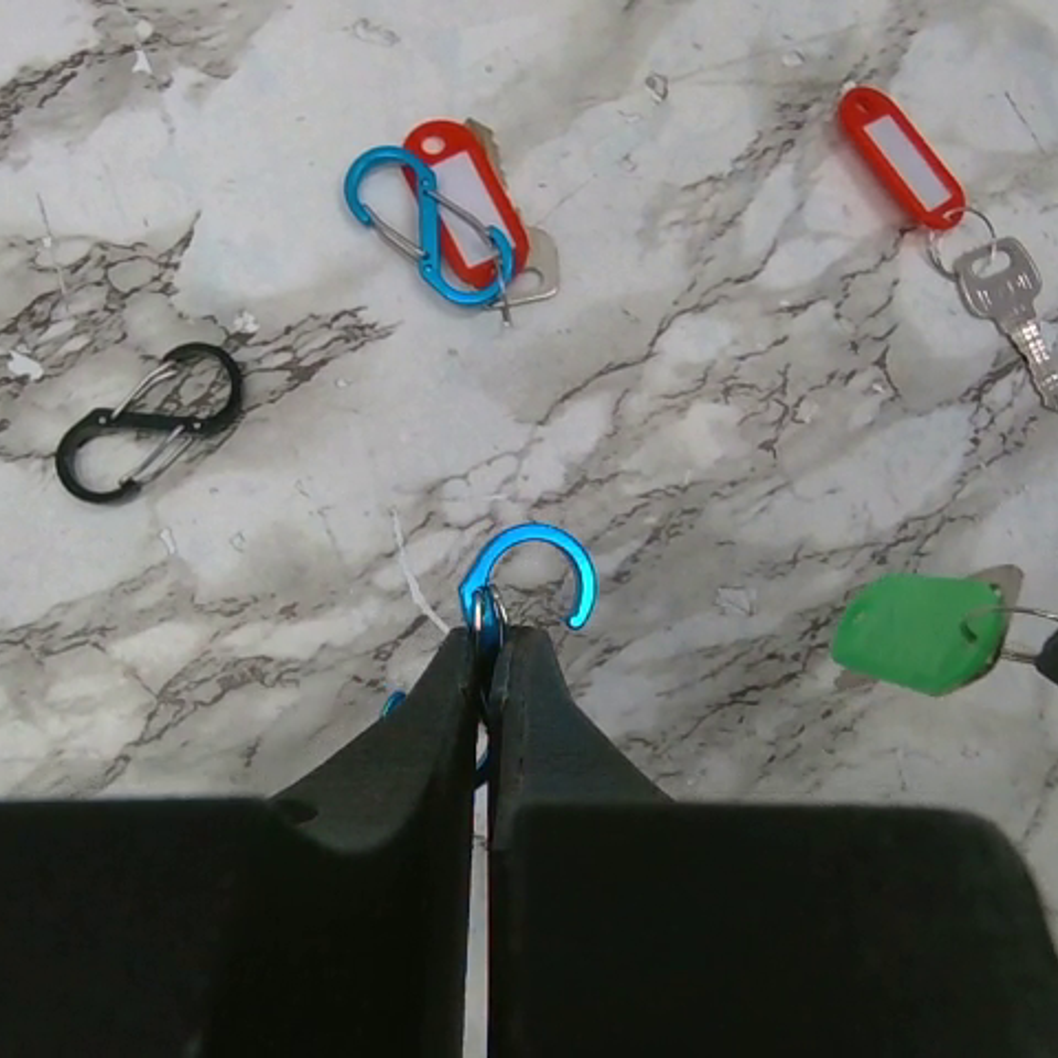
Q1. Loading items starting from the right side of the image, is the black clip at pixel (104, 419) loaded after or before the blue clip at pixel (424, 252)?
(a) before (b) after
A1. (b)

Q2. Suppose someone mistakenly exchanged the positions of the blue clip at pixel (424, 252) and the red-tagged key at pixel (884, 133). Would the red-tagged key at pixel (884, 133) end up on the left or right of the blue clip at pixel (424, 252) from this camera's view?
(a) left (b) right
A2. (a)

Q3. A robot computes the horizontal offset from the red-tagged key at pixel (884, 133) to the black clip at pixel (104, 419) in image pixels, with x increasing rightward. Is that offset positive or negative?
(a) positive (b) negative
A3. (b)

